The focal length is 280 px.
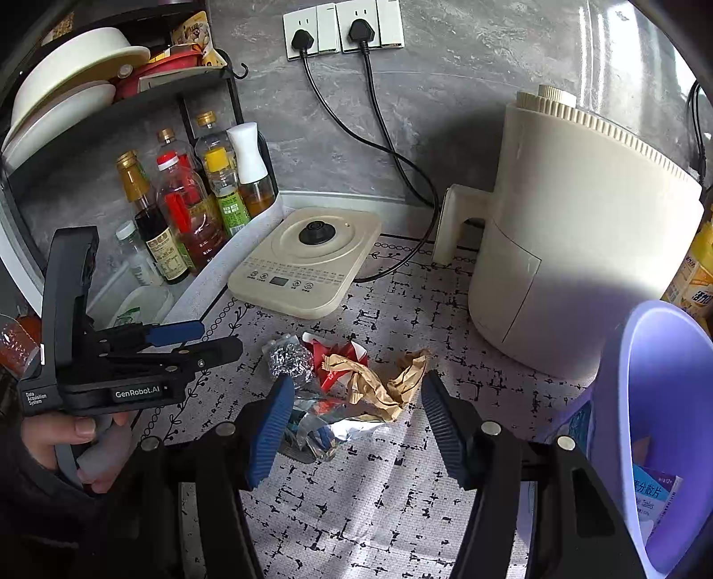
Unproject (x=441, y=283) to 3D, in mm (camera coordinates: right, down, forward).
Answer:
(114, -29, 354)

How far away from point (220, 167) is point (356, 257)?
25.7 cm

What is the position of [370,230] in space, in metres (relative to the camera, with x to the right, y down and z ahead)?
(0.021, -0.113, 0.402)

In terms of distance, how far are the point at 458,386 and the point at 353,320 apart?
5.63 inches

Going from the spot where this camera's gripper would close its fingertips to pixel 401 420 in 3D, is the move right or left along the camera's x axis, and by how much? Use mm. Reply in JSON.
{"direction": "right", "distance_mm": 41}

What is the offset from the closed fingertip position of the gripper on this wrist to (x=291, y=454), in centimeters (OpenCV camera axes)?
(-4.9, 7.5, 5.0)

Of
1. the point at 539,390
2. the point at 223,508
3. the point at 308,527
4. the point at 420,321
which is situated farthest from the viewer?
the point at 420,321

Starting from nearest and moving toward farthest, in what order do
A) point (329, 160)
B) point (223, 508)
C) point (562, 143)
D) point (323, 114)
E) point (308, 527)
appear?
1. point (223, 508)
2. point (562, 143)
3. point (308, 527)
4. point (323, 114)
5. point (329, 160)

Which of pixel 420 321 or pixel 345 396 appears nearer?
pixel 345 396

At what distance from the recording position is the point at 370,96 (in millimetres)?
304

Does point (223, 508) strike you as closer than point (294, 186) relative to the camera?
Yes

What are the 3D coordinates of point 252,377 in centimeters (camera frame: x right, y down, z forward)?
(-11.5, 8.0, 28.2)

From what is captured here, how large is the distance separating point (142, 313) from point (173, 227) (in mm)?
146

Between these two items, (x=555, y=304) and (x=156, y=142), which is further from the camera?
(x=156, y=142)

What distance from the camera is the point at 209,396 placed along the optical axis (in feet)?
0.876

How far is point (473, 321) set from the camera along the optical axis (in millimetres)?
294

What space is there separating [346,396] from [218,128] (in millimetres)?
472

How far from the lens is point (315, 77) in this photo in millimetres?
299

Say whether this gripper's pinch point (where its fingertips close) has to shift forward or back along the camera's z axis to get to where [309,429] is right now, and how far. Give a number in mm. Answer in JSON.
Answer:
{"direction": "forward", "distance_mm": 61}

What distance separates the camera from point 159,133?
0.317m

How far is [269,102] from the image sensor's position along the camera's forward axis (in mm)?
347

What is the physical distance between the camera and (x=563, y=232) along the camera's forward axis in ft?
0.487

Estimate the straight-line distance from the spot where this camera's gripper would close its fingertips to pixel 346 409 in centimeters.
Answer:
11.8

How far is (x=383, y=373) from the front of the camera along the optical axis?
27.4cm

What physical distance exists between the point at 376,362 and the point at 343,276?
0.375 feet

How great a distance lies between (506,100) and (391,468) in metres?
0.440

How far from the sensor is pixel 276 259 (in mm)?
375
